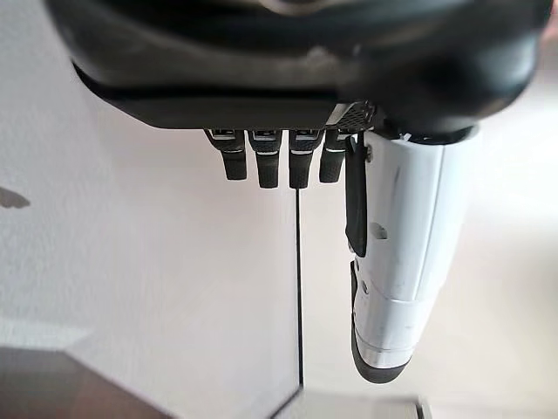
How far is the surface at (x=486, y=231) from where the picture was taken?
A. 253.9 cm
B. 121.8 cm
B
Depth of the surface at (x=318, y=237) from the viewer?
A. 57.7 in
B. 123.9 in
A
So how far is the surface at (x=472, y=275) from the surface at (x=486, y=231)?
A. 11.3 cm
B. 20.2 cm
B
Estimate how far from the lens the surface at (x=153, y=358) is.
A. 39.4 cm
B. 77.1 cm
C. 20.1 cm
B
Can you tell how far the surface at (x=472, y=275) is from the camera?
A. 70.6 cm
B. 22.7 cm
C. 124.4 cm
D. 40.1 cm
C
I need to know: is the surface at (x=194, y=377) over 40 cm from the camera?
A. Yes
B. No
A
